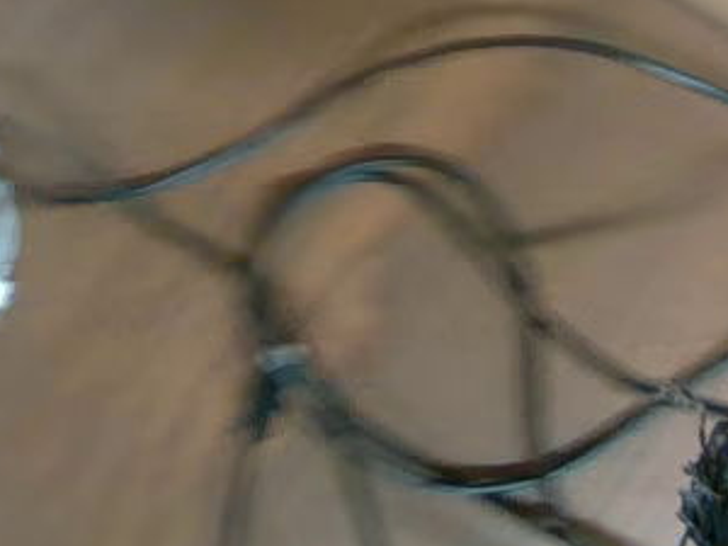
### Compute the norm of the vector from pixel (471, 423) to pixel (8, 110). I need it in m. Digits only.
0.278

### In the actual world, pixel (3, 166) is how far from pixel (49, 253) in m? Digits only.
0.055

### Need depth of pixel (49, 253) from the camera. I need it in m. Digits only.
0.378

